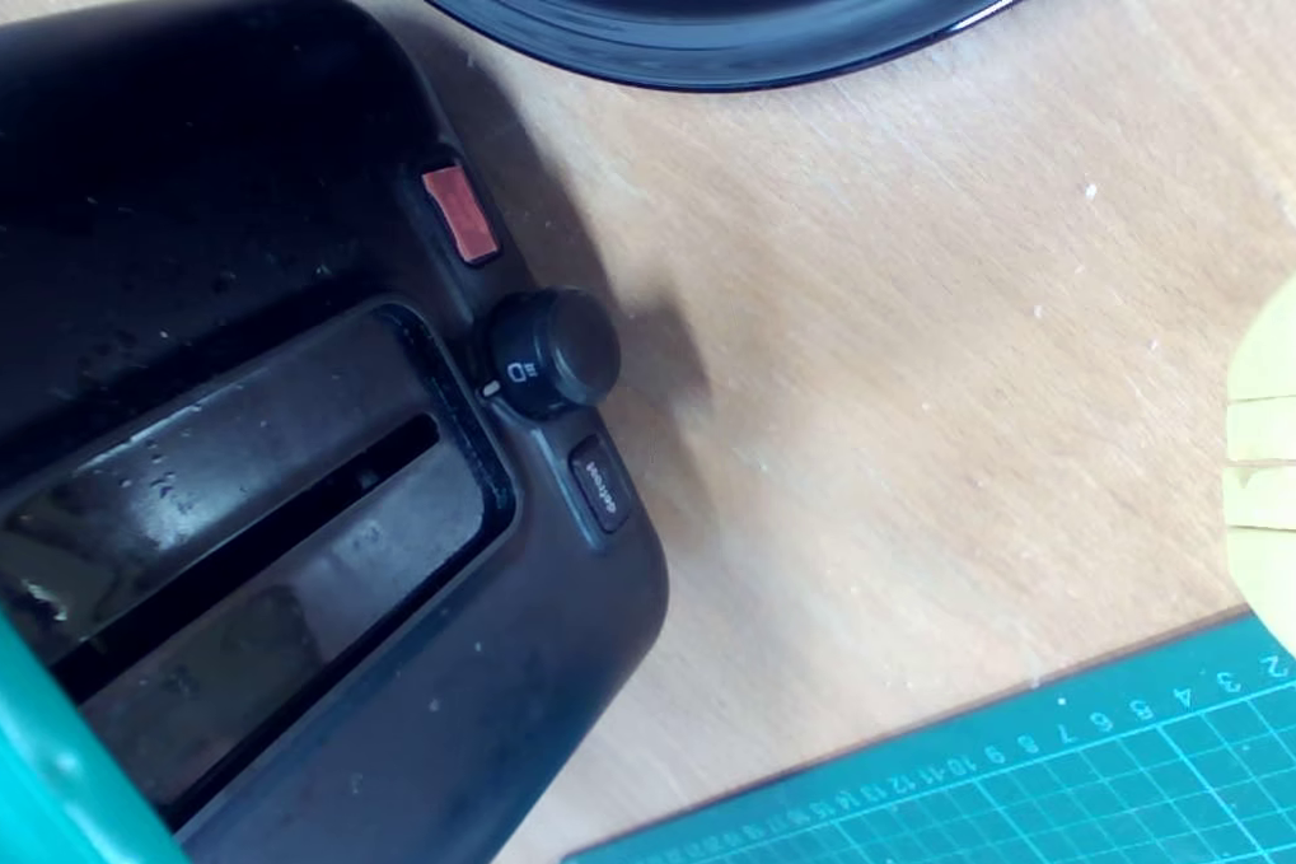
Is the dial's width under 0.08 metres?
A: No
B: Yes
B
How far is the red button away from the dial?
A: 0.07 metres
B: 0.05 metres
B
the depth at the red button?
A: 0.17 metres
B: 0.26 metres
B
